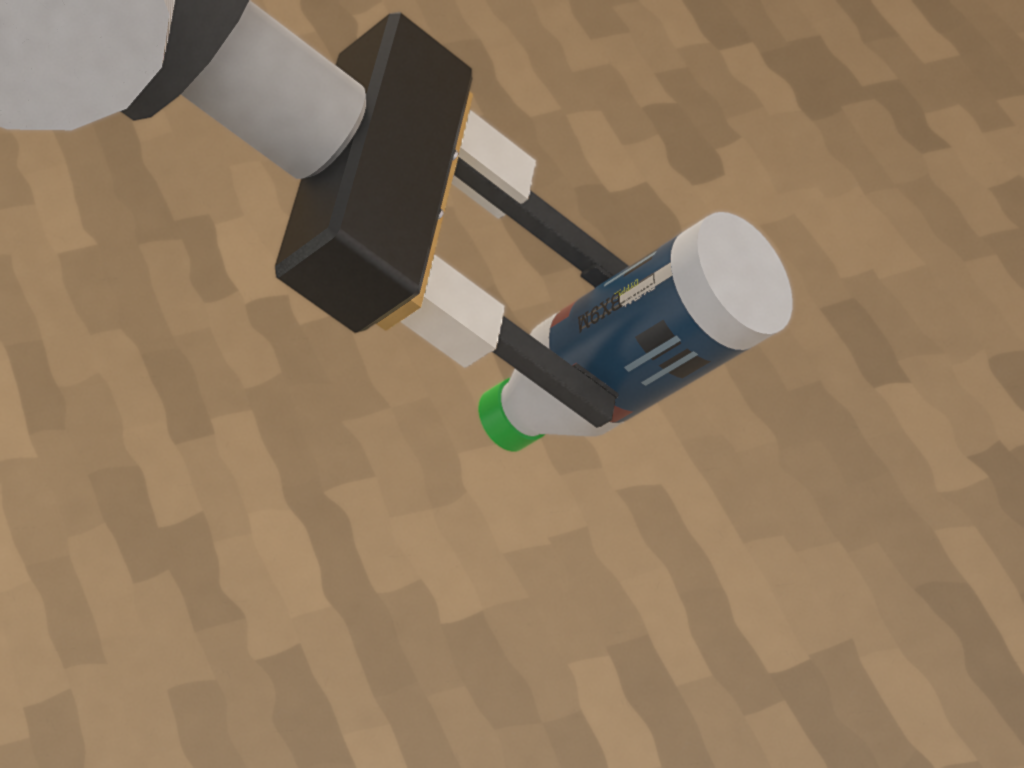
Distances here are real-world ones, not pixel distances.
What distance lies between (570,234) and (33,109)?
0.246 metres

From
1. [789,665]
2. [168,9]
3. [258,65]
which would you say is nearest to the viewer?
[168,9]

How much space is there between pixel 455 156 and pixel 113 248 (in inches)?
75.76

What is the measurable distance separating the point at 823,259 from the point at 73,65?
6.643ft

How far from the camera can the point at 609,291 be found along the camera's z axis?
40.47 inches

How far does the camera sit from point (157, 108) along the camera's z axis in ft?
3.066

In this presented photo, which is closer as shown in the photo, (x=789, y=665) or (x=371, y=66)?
(x=371, y=66)

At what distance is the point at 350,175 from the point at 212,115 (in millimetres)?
59

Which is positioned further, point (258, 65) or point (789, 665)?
point (789, 665)

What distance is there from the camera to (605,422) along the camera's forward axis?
1.024m

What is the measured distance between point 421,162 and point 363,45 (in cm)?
6.6

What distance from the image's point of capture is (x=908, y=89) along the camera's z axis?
121.61 inches

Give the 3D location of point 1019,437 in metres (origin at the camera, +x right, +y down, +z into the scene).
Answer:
(0.535, 0.056, 2.652)

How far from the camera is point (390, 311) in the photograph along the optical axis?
3.157 feet

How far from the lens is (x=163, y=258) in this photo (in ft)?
9.405

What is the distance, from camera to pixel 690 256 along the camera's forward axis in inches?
39.14

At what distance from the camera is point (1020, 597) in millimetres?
2490

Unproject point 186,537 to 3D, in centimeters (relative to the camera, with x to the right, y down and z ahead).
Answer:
(-33.0, 15.6, 255.4)

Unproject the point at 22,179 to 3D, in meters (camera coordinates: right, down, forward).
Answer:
(-0.578, -0.241, 2.971)

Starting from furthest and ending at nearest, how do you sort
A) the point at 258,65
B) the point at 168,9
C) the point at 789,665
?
the point at 789,665 > the point at 258,65 > the point at 168,9

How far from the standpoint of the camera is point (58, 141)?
302.3cm

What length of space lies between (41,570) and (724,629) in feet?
2.245

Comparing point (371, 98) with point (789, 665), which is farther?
point (789, 665)
